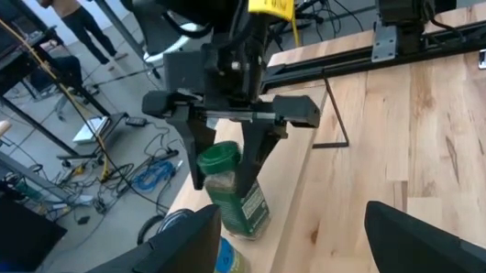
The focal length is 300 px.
Q: lateral offset of the green-lidded jar at column 231, row 190 from the end effector's fingertips.
A. left 0.048 m B. right 0.048 m
-> A
How far past the fingertips, in the pointing direction, is the green-lidded jar at column 231, row 190?
A. 0.335 m B. 0.091 m C. 0.174 m D. 0.047 m
-> C
